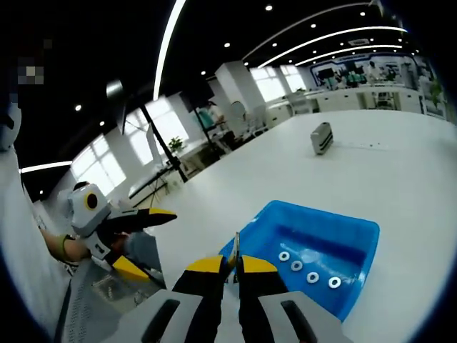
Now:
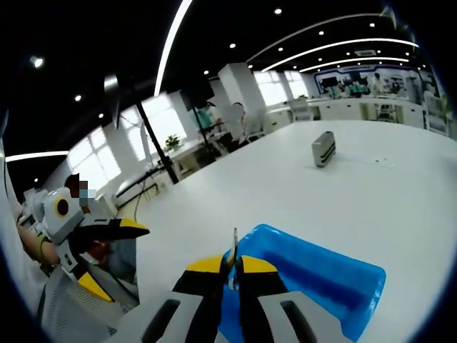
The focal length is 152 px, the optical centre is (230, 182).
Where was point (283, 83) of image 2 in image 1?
[280, 78]
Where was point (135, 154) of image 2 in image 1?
[139, 159]
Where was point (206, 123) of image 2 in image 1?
[207, 123]
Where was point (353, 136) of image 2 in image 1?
[350, 125]
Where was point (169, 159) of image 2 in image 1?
[177, 159]
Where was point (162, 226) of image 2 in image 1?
[179, 219]
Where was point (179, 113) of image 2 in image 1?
[180, 115]
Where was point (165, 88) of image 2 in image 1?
[163, 91]
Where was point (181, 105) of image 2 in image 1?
[181, 107]
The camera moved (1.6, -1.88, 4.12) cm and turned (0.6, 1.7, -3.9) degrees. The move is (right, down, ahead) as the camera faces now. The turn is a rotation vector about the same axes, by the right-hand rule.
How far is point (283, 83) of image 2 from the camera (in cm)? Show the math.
Same point in image 1: (280, 78)
Lens distortion: too large to triangulate
Estimated depth ~ 467.2 cm
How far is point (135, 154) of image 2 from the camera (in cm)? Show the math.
Same point in image 1: (139, 159)
Lens distortion: too large to triangulate
Estimated depth ~ 339.3 cm
